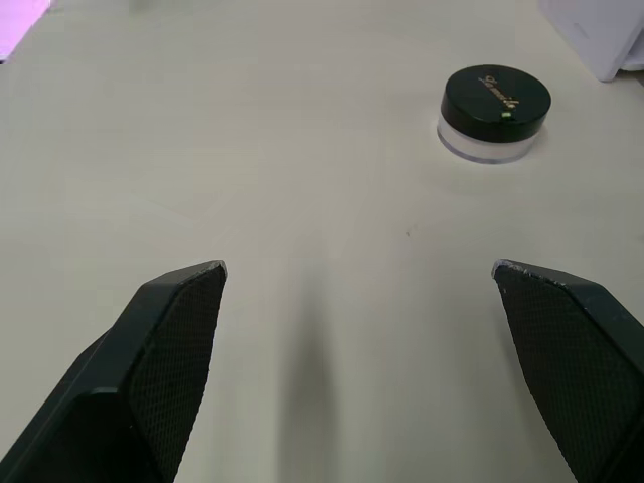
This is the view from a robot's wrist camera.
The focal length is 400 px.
<question>Teleop here, how wide is the compact so I can set the jaws? I need it in centimeters. Round it.</question>
<answer>about 5 centimetres</answer>
<question>What's the range from the camera to the compact? I need it in centimeters. Round it.</question>
<answer>about 19 centimetres</answer>
